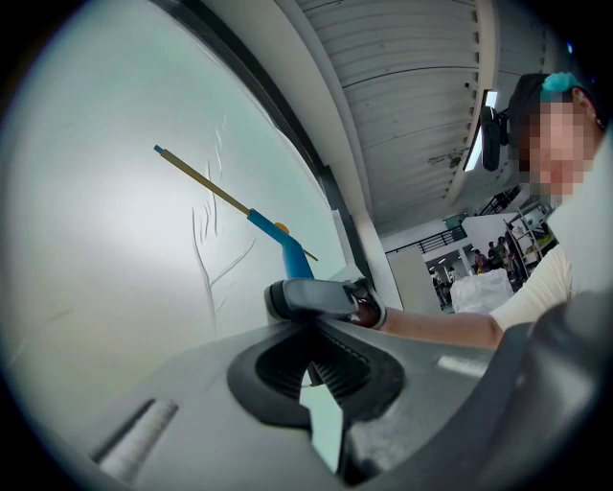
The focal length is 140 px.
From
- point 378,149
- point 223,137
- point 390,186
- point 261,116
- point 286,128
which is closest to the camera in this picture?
point 223,137

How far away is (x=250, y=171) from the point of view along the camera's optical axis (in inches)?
9.67

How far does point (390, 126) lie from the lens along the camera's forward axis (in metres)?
1.132

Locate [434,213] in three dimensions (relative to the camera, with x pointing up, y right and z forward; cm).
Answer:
(72.5, 271.2, 247.4)

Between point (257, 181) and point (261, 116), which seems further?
point (261, 116)

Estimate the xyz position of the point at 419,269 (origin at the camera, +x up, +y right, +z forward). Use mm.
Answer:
(-264, 1272, 1407)

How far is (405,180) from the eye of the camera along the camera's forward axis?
6.115 feet

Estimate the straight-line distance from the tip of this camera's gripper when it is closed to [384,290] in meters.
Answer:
1.738

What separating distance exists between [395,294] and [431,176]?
2014mm

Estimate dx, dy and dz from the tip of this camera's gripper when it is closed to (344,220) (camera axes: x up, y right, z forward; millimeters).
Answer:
(245, 249, 889)

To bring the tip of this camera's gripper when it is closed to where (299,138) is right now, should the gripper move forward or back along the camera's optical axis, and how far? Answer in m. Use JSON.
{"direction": "forward", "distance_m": 0.862}

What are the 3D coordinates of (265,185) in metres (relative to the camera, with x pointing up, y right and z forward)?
(0.130, -0.090, 0.283)

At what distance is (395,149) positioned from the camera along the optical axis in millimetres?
1387

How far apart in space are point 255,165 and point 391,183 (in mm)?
2282

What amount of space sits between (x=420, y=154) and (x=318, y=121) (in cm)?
154.1

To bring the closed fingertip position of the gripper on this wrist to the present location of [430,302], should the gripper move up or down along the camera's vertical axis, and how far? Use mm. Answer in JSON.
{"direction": "down", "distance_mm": 559}

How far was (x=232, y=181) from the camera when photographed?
19.1 cm

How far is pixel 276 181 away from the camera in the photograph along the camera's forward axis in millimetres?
339

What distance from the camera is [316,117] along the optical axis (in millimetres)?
861

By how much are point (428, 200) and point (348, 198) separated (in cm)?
208.9

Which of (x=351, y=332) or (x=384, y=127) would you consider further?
(x=384, y=127)

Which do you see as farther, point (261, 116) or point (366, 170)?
point (366, 170)

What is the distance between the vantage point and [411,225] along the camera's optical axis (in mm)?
2713

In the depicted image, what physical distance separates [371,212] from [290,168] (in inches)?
82.09

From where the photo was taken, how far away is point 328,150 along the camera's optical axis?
3.687 ft

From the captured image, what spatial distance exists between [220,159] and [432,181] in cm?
300.1

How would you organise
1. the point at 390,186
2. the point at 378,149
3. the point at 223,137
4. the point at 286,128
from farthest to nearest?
1. the point at 390,186
2. the point at 378,149
3. the point at 286,128
4. the point at 223,137
